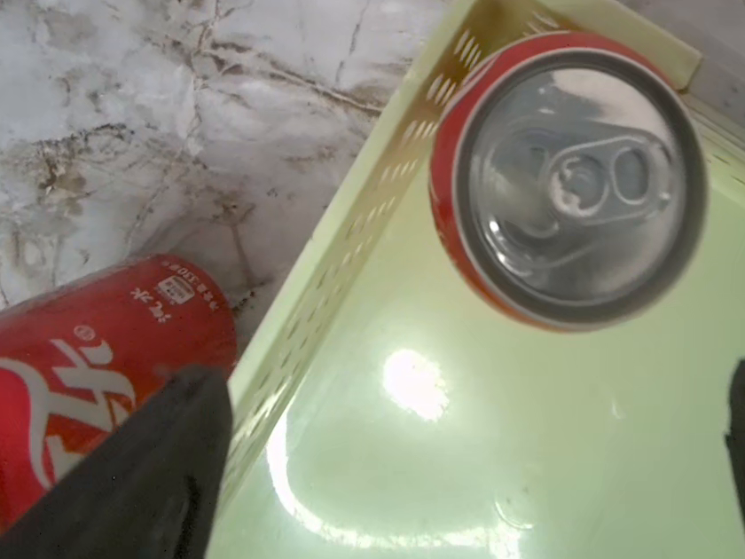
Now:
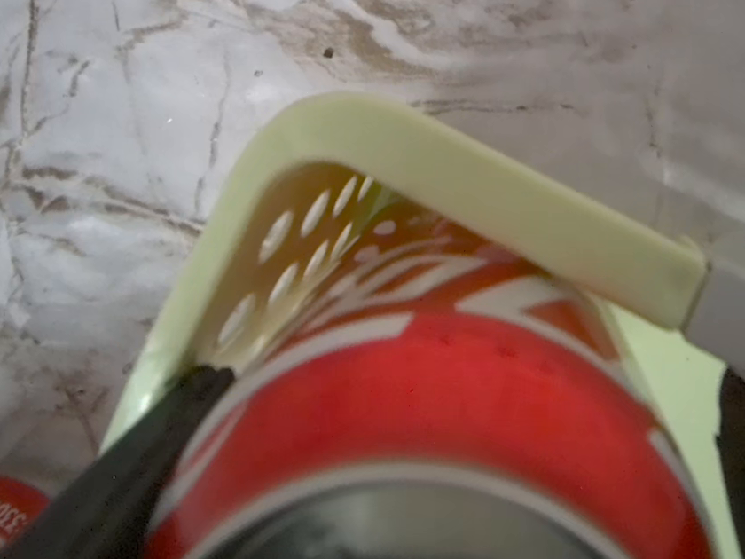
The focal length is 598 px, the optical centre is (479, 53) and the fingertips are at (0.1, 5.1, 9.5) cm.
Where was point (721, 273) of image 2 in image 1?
[707, 62]
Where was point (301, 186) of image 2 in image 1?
[481, 14]
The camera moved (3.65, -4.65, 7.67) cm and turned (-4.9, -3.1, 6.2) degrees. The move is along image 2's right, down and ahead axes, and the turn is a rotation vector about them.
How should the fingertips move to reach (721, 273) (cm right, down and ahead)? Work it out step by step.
Same point in image 1: (707, 62)
Lens distortion: small
Corrected for the turn = (707, 62) rotated by (4.9, 3.1, -6.2) degrees = (743, -17)
Disparity in y = -17 - 273 = -290 px
Pixels from centre = -17 - 53 = -70 px
Depth = (focal length * move down - pixels from centre * move ahead) / disparity = (598 * (-4.65) - (-70) * 7.67) / (-290) = (-2780.7 - (-536.9)) / (-290) = -2243.8 / (-290) = 7.7 cm
Right of the camera ~ 3.1 cm
Down from the camera ~ 2.6 cm
From the fingertips = (right, down, depth) - fingertips = (3.1, 2.6, 7.7) - (0.1, 5.1, 9.5) = (3.0, -2.5, -1.8) cm
Between the fingers? no
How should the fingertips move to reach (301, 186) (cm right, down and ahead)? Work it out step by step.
Same point in image 1: (481, 14)
Lens distortion: small
Corrected for the turn = (481, 14) rotated by (4.9, 3.1, -6.2) degrees = (506, -40)
Disparity in y = -40 - 186 = -226 px
Pixels from centre = -40 - 53 = -93 px
Depth = (focal length * move down - pixels from centre * move ahead) / disparity = (598 * (-4.65) - (-93) * 7.67) / (-226) = (-2780.7 - (-713.31)) / (-226) = -2067.39 / (-226) = 9.1 cm
Right of the camera = (x - centre x) * depth / focal length = (301 - 479) * 9.1 / 598 = -2.7 cm
Down from the camera = (y - centre y) * depth / focal length = (186 - 53) * 9.1 / 598 = 2.0 cm
From the fingertips = (right, down, depth) - fingertips = (-2.7, 2.0, 9.1) - (0.1, 5.1, 9.5) = (-2.8, -3.1, -0.4) cm
Between the fingers? no
